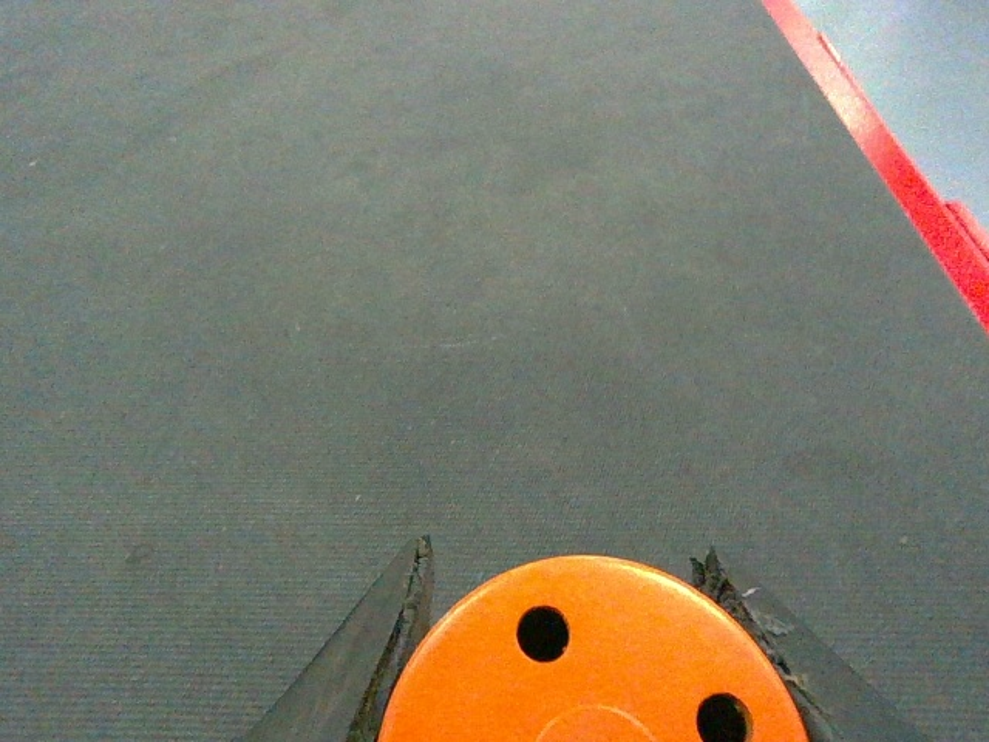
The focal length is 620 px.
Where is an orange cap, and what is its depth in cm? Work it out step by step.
Position in the image: (572, 648)
Edges: (418, 649), (759, 649)
Size in the image = 759 - 418 = 341 px
Real size ≈ 3.8 cm
Distance from the camera = focal length × real size / size in the image = 620 × 3.8 / 341 = 6.9 cm
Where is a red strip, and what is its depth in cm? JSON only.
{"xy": [949, 228], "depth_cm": 35.5}
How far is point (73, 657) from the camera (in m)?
0.23
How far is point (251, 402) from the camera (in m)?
0.31
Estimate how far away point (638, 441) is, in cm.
27.6
